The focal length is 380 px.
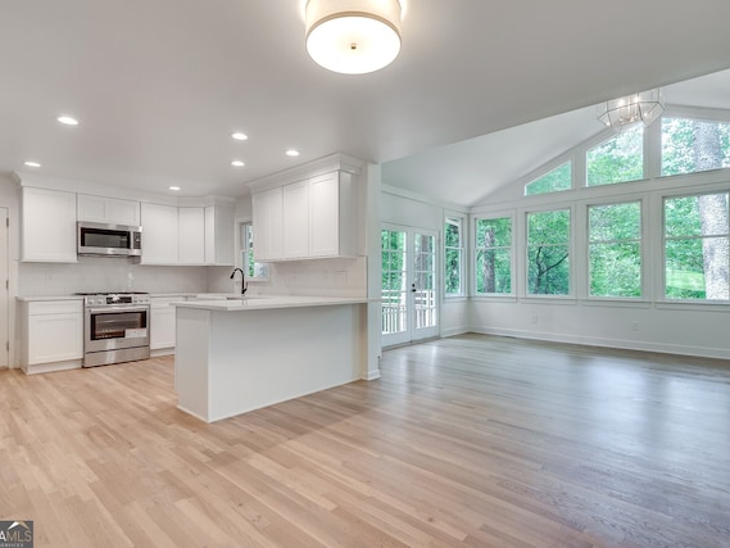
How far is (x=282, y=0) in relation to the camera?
1.80 metres

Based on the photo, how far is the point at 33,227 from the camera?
15.5ft

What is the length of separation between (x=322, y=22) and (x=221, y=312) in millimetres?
2260

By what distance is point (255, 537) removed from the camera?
5.57 ft

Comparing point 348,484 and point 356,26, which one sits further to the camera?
point 348,484

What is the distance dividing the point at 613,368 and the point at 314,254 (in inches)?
159

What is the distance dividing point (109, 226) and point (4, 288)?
1.40 meters

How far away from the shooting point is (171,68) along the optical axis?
2.38 meters

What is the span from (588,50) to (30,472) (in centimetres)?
411

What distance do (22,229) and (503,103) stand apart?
564 cm

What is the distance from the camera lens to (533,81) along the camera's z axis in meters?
2.59

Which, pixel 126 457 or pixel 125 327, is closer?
pixel 126 457

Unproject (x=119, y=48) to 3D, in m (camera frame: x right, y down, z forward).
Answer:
(-1.40, -1.29, 2.16)

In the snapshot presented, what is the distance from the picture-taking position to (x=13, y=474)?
221cm

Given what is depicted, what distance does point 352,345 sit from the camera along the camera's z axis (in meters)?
4.35

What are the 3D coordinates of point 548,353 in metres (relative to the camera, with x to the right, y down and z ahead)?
(2.80, 1.21, 5.83)

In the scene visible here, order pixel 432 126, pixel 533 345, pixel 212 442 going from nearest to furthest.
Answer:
pixel 212 442, pixel 432 126, pixel 533 345

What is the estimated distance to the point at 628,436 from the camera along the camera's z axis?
2.79m

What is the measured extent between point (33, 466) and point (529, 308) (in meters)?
7.23

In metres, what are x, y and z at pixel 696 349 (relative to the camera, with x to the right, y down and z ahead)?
(4.88, 1.12, 5.66)

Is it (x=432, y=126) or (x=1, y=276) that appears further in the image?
(x=1, y=276)

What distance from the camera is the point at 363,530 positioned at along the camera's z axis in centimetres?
175

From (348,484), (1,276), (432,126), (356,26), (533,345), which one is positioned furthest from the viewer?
(533,345)
